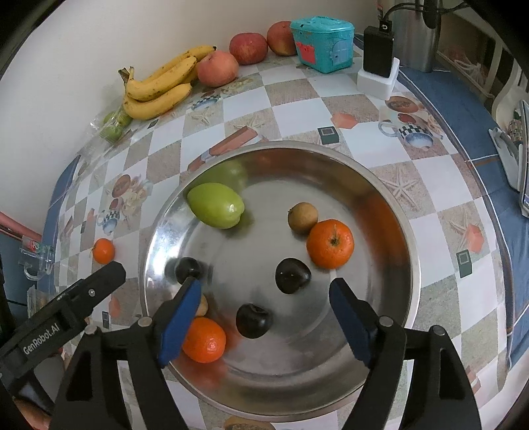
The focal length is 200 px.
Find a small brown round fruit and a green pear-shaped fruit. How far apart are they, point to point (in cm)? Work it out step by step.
Small brown round fruit: at (304, 214), depth ≈ 15.5 cm
Green pear-shaped fruit: at (214, 202), depth ≈ 16.8 cm
Gap in the image plane ≈ 7.4 cm
Depth gap = 16.8 − 15.5 = 1.3 cm
Distance = √(gap in the image plane² + depth gap²) = √(7.4² + 1.3²) = 7.5 cm
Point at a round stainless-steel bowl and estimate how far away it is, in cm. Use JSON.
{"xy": [302, 370], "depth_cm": 13.6}
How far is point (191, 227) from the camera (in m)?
0.199
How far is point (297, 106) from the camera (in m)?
0.225
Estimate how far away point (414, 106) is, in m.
0.184
